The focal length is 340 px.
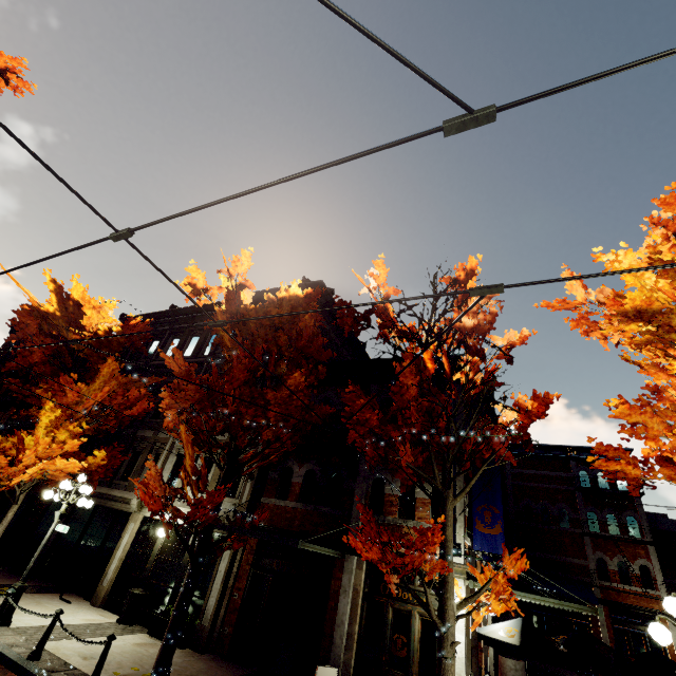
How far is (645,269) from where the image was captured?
88.9 inches

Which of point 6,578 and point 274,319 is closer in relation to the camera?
point 274,319

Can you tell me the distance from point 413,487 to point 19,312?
1474 cm

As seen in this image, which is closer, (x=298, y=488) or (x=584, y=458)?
(x=298, y=488)

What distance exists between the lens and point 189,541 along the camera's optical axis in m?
12.2

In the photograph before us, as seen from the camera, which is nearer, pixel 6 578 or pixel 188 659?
pixel 188 659

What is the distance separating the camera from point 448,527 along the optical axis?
692 centimetres

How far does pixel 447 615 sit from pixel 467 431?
10.6 feet

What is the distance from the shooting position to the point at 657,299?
597 cm

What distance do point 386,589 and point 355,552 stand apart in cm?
120

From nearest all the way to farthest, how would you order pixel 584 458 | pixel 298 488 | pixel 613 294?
pixel 613 294, pixel 298 488, pixel 584 458

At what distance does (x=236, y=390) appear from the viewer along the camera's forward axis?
799 cm

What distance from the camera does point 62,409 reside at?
1229cm

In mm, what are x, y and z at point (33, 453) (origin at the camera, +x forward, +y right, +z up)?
(11164, -10065, -3820)

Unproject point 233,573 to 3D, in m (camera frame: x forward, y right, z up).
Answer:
(11.00, -3.39, -7.65)

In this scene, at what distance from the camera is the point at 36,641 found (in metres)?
8.15

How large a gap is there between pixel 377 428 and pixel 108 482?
15.4m

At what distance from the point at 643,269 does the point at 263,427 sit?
322 inches

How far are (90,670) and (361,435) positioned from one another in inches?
311

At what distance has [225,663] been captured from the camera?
948 cm

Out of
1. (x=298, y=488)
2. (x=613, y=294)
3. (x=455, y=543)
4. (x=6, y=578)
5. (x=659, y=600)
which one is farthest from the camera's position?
(x=659, y=600)

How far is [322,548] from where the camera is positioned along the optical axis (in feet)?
29.7

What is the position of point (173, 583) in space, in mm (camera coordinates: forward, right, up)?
(11484, -5581, -8344)
